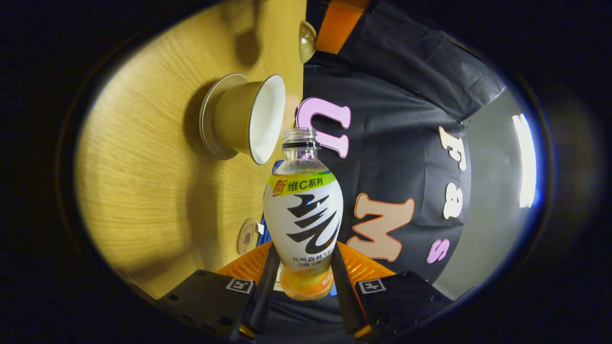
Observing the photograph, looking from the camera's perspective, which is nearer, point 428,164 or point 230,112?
point 230,112

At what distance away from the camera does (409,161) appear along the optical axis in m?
0.652

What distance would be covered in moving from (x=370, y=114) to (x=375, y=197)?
0.452 metres

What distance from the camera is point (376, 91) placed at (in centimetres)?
60.8

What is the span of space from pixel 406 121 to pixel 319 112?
0.463m

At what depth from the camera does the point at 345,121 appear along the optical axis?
66.3 centimetres

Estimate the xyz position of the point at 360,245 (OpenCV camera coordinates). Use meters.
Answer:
(0.241, 0.359, 0.594)

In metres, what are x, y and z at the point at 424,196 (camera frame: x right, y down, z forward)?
(0.650, 0.130, 0.654)

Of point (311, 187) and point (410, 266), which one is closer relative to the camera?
point (311, 187)

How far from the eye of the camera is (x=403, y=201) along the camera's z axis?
645 mm

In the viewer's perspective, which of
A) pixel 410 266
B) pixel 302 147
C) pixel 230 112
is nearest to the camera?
pixel 230 112

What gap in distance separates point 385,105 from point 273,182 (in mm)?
785

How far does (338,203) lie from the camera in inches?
3.89

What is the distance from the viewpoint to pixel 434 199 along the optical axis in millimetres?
653

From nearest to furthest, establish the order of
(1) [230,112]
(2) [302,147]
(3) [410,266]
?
(1) [230,112]
(2) [302,147]
(3) [410,266]

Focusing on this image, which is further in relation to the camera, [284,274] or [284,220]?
[284,274]

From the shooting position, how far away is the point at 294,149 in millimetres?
99

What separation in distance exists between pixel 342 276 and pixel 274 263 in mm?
53

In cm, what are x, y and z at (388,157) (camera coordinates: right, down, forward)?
(39.7, -10.3, 66.4)

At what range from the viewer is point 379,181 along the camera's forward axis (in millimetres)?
667

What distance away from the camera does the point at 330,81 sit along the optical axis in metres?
0.629

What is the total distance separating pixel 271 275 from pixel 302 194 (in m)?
0.069

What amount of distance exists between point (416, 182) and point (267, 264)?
2.739ft
